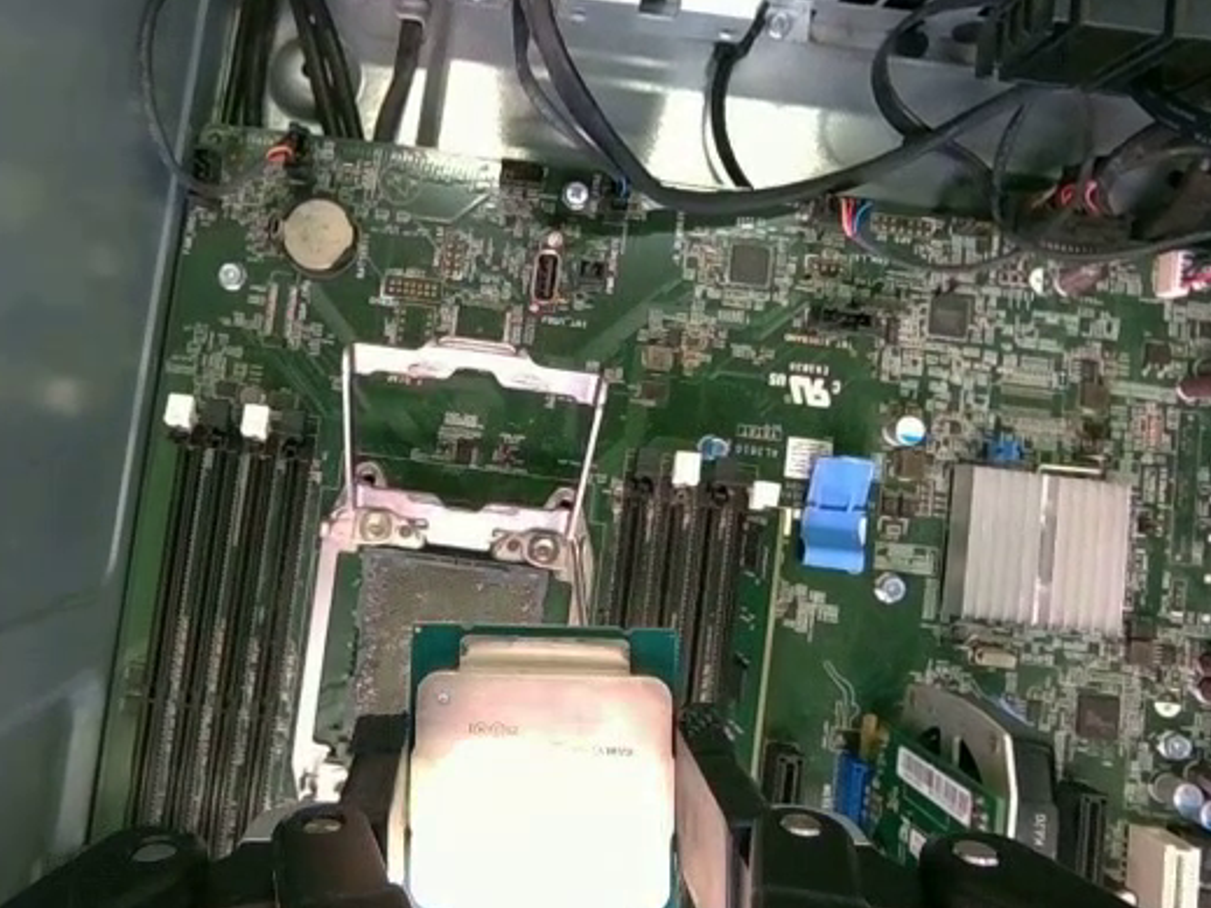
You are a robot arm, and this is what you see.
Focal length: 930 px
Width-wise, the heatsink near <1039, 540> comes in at 0.045 m.
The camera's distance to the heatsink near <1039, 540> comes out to 0.245 m.
